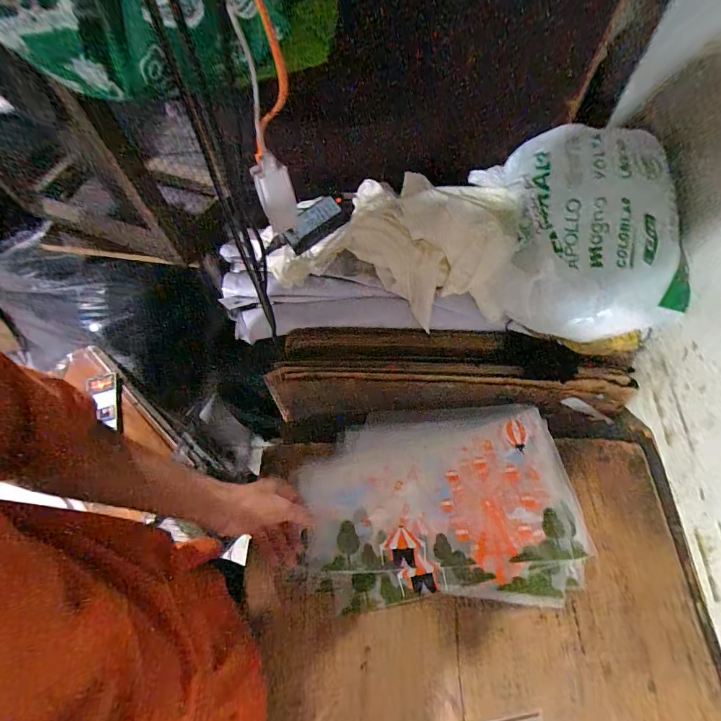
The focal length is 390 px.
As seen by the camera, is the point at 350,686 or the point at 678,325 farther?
the point at 678,325

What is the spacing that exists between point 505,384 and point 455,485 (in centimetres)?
18.8

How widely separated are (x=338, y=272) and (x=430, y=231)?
0.173 metres

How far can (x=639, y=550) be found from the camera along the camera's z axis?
54.9 centimetres

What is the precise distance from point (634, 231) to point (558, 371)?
0.756 ft

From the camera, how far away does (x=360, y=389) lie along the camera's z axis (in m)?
0.667

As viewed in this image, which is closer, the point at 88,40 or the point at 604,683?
the point at 88,40

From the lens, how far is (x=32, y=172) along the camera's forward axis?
83.2 centimetres

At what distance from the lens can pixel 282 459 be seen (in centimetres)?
63.4

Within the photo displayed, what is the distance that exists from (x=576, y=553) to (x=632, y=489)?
0.139m

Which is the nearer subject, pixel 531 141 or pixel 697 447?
pixel 697 447

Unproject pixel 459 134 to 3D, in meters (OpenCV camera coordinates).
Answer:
(0.155, -0.351, 0.603)

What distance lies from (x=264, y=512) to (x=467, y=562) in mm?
292

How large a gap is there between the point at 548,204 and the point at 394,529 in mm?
531

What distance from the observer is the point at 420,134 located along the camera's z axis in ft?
1.933

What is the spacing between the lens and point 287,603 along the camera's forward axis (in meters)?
0.531

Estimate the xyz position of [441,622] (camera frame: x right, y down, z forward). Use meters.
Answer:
(0.108, 0.349, 0.517)

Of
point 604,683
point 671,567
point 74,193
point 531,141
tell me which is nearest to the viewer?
point 604,683

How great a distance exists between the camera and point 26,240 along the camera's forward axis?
0.972 m

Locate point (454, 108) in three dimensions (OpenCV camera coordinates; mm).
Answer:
(132, -351, 541)

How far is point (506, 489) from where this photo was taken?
588mm

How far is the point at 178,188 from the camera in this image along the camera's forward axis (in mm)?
850

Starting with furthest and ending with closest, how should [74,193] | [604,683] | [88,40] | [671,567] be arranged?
[74,193] → [671,567] → [604,683] → [88,40]
